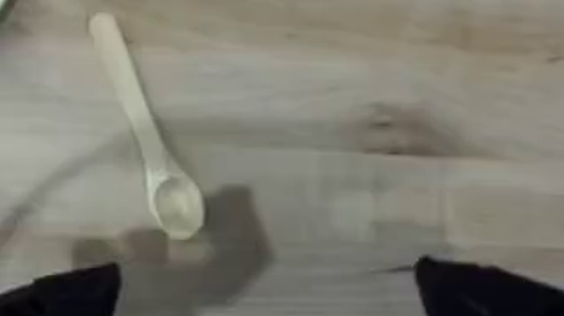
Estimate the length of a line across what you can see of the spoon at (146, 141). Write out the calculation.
Real span ≈ 10.8 cm
Opposite edges: (89, 25), (192, 235)
Span in the image = sqrt((192 - 89)^2 + (235 - 25)^2) = 234 px
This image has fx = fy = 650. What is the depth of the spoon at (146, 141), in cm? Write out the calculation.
Distance = focal length * real span / span in the image = 650 * 10.8 / 234 = 30.0 cm
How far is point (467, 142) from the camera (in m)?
0.341
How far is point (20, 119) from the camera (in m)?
0.296
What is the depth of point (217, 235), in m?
0.315
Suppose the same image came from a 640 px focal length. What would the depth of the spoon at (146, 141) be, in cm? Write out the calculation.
Distance = focal length * real span / span in the image = 640 * 10.8 / 234 = 29.5 cm
